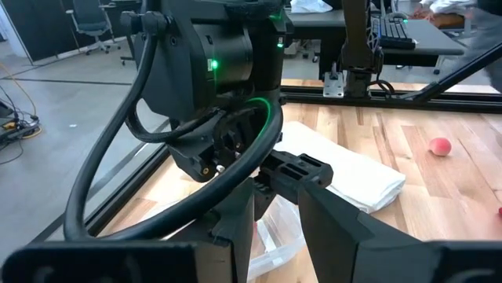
Question: How far left/right must the TCP travel to sit in line with the cloth at 366,184?
Answer: 14.8 centimetres right

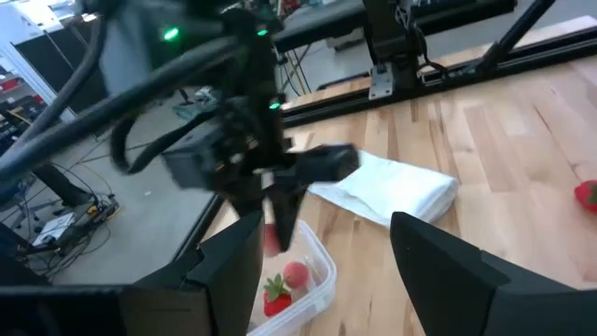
Question: How far left/right must the TCP travel to sit in line with the strawberry at 276,295?
Answer: 3.9 centimetres left

